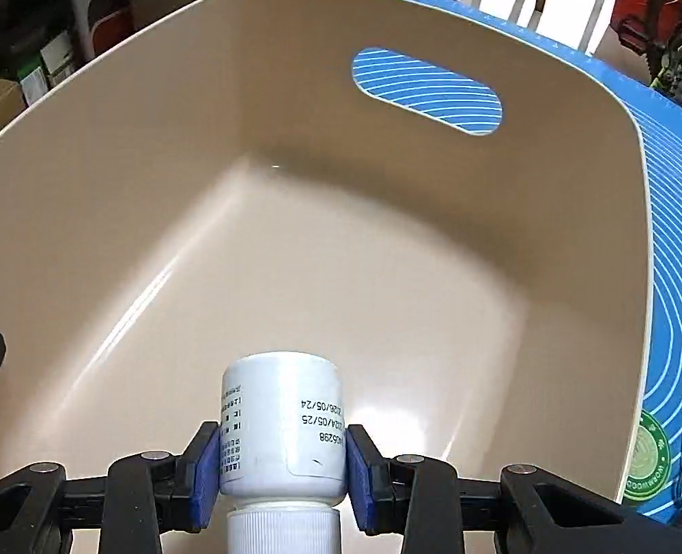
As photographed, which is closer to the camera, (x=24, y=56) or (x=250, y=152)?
(x=250, y=152)

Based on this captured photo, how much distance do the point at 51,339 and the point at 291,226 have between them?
0.140 m

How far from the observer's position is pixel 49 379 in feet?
0.655

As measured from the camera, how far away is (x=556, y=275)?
0.225 meters

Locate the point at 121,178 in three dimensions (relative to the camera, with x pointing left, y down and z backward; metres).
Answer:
(0.096, -0.046, -0.210)

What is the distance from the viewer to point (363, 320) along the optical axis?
25.0cm

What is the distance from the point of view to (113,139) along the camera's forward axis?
0.195m

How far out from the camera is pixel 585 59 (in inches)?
18.23

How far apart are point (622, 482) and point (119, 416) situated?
197 millimetres

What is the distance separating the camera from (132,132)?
204 mm

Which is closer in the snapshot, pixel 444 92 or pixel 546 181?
pixel 546 181

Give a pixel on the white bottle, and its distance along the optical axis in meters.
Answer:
[282,426], 0.116 meters

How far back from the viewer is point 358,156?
0.933 feet

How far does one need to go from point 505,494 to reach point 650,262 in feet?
0.297

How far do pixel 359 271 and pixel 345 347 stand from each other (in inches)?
1.80

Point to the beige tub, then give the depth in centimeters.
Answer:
(425, 265), 27.4 centimeters

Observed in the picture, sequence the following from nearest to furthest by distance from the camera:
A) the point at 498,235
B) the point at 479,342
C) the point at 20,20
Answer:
the point at 479,342 → the point at 498,235 → the point at 20,20

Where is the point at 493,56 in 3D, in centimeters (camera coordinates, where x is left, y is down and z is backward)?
(-7.3, -10.4, -21.7)

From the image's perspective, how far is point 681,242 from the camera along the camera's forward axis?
31.8 cm
